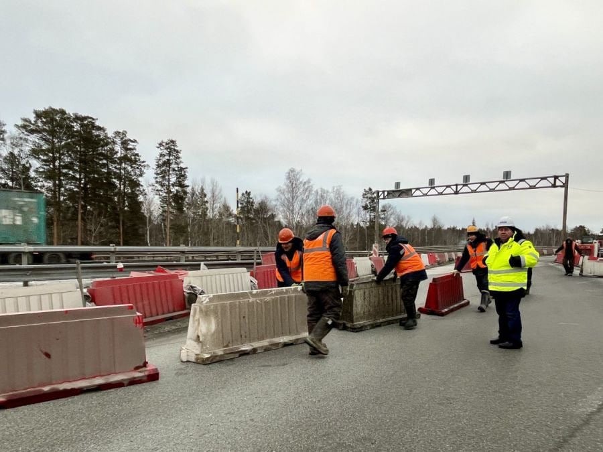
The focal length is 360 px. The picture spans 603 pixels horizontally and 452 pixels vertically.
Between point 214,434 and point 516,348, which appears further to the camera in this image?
point 516,348

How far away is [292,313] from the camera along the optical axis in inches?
228

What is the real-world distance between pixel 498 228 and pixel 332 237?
9.19 ft

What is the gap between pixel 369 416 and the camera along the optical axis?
3213 millimetres

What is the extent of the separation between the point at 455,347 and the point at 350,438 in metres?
3.29

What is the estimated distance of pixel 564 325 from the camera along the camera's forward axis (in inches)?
280

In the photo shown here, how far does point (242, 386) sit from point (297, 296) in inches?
80.7

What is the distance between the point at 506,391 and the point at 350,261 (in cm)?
1246

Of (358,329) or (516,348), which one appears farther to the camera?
(358,329)

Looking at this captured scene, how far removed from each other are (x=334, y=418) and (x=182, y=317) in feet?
18.9

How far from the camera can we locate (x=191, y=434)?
115 inches

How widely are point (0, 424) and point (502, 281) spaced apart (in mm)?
6101

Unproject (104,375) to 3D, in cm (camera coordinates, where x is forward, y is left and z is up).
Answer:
(395, 213, -162)

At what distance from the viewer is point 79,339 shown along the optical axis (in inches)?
152

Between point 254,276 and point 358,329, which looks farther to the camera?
point 254,276

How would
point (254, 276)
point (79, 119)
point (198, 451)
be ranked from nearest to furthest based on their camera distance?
point (198, 451)
point (254, 276)
point (79, 119)

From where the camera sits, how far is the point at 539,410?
333 centimetres

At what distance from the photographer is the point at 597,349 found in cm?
537

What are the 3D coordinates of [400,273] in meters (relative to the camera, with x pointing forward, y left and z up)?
(6.99, -1.90, -0.91)

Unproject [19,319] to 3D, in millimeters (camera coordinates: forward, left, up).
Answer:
(3633, 2818, -936)

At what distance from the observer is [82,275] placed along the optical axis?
38.9 feet

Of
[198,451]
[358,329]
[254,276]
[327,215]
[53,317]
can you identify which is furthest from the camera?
[254,276]

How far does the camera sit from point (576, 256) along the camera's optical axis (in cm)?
2053
